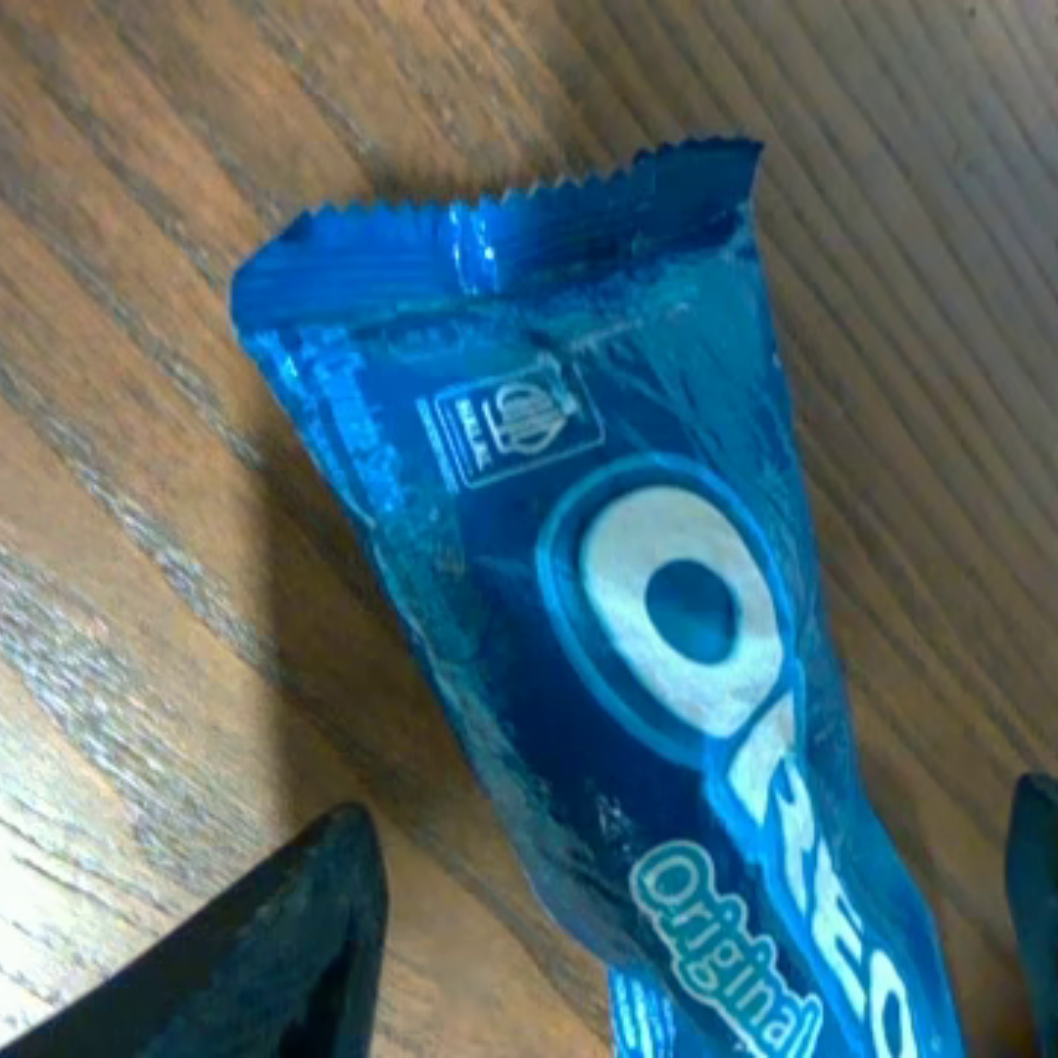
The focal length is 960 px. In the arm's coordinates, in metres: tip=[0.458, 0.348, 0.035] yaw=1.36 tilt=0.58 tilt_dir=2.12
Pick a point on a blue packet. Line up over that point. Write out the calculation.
Blue packet: at (512, 348)
Going straight down, the gripper lands at: (657, 865)
Error right in the image ≈ -0.013 m
Error up in the image ≈ 0.052 m
Image right, in the arm's axes = (cos(yaw), sin(yaw)) = (cos(1.36), sin(1.36)) = (0.209, 0.978)
Image up, in the arm's axes = (-sin(yaw), cos(yaw)) = (-0.978, 0.209)
Move = error right · image right + error up · image up = -0.013 · (0.209, 0.978) + 0.052 · (-0.978, 0.209) = (-0.054, -0.002) m
New position = tip + move = (0.458, 0.348) + (-0.054, -0.002) = (0.404, 0.346) m
Distance to move = √((-0.054)² + (-0.002)²) = 0.054 m
Already lined up (within 0.02 m)? 0.054 ≥ 0.02, so no
